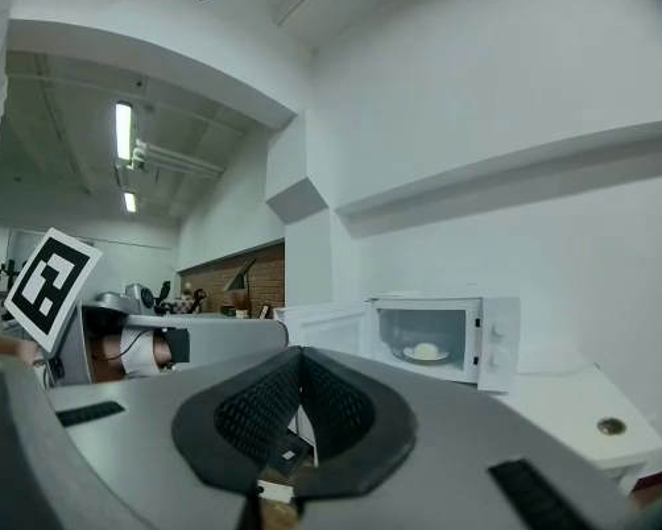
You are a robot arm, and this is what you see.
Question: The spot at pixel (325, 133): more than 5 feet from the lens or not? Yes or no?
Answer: no

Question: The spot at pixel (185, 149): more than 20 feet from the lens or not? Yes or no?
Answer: no

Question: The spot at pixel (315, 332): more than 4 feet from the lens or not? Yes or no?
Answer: no

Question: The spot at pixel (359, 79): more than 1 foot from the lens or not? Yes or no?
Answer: yes

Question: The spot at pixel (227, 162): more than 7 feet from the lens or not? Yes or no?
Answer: yes

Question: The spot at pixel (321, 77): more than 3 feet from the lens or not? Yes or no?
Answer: yes

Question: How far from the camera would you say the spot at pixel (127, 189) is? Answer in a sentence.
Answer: The spot at pixel (127, 189) sits 8.9 feet from the camera.

